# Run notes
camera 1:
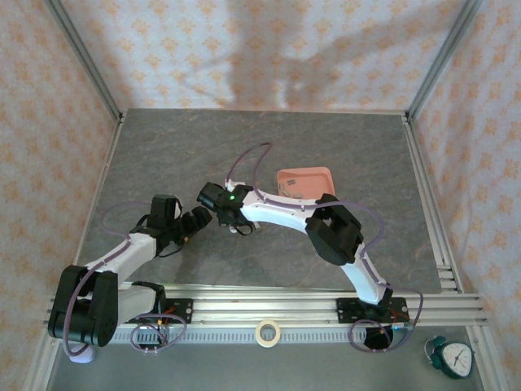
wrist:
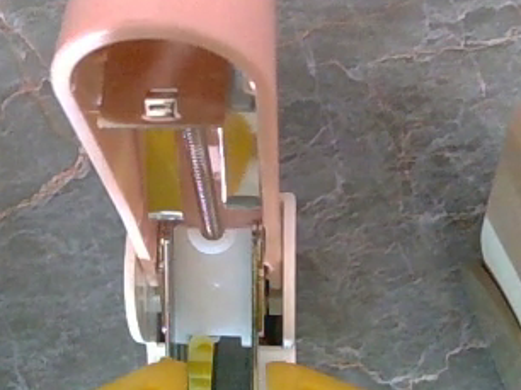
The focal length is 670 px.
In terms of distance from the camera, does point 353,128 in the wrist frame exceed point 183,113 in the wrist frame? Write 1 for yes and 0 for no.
1
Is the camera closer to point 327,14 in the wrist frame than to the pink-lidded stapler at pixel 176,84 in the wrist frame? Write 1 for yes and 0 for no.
0
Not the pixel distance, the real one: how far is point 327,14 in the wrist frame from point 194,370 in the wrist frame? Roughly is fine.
roughly 68mm
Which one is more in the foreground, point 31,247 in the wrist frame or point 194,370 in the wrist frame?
point 194,370 in the wrist frame
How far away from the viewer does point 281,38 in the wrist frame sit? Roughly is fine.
roughly 124mm
